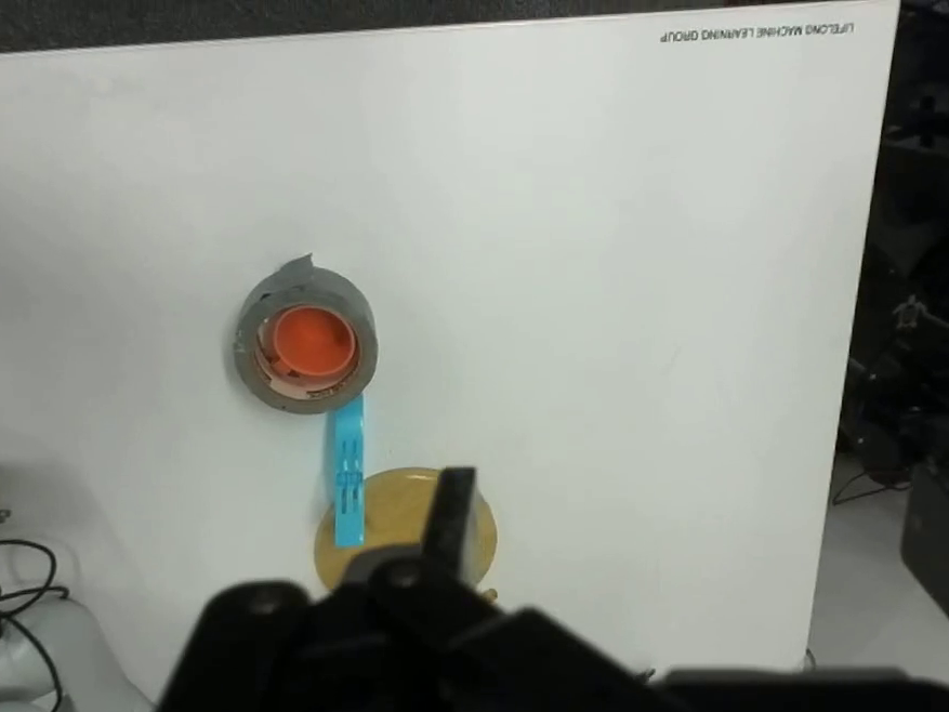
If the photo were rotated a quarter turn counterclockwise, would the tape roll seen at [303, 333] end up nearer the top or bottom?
Bottom.
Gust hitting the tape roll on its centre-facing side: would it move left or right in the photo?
Left.
